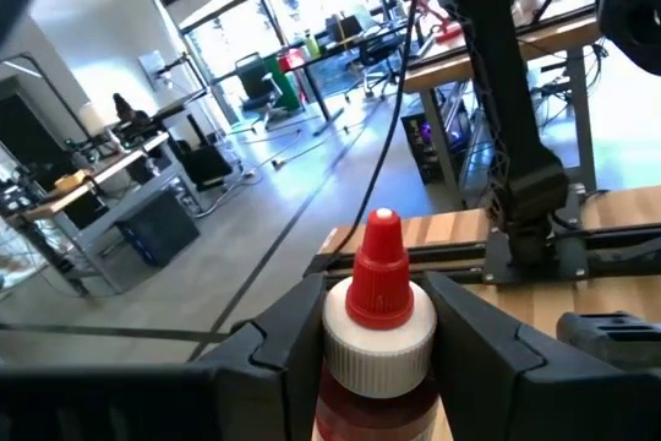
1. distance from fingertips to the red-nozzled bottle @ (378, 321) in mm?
24 mm away.
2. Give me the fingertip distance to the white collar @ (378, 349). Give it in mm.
Around 28 mm, I'd say.
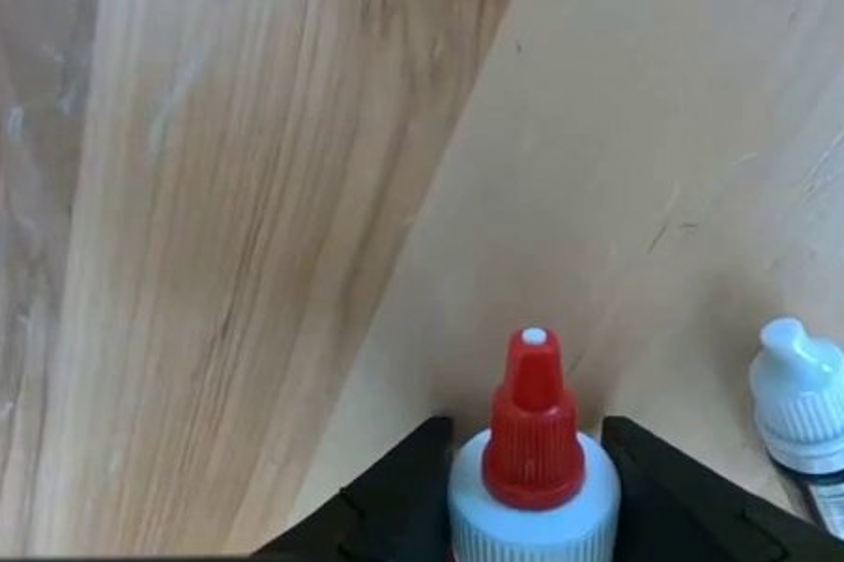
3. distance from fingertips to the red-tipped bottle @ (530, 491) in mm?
26 mm away.
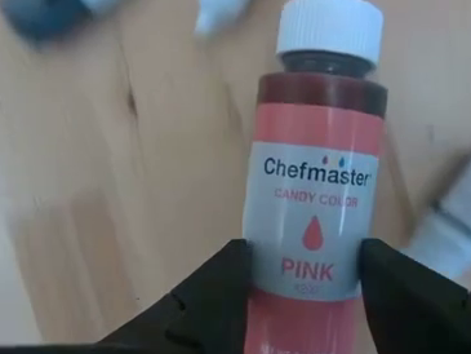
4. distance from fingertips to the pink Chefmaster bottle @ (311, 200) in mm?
21 mm away.
